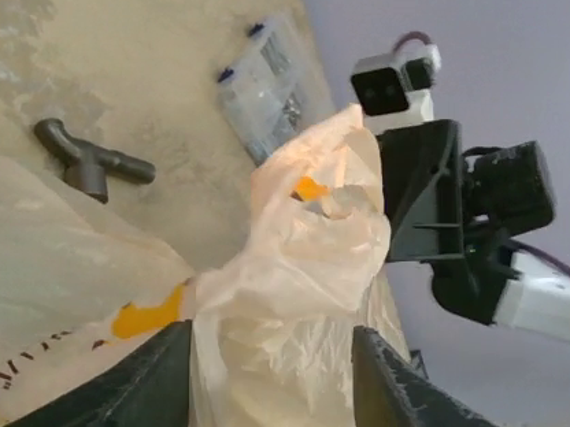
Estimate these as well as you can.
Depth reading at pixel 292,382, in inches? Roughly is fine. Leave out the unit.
6
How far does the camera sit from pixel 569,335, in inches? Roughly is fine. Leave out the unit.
19
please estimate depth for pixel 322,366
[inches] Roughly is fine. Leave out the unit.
7
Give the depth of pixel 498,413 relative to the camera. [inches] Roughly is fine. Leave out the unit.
36
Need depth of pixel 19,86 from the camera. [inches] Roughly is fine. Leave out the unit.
17
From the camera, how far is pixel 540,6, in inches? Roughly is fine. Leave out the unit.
31
